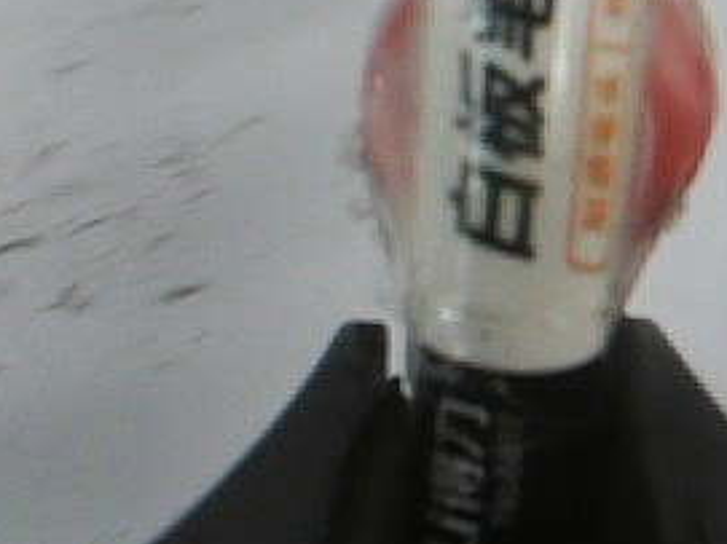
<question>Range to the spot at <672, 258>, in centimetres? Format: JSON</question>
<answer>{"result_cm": 26.7}</answer>
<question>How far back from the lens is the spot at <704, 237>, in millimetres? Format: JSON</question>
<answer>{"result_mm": 264}</answer>
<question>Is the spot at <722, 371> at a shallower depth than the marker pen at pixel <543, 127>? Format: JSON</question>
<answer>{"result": false}</answer>
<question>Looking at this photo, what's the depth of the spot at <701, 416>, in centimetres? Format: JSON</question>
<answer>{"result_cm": 9.9}</answer>
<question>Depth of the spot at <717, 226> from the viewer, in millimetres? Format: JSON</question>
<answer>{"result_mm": 263}</answer>
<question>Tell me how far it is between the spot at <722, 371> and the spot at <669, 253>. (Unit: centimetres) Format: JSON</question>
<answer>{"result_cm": 4.3}</answer>
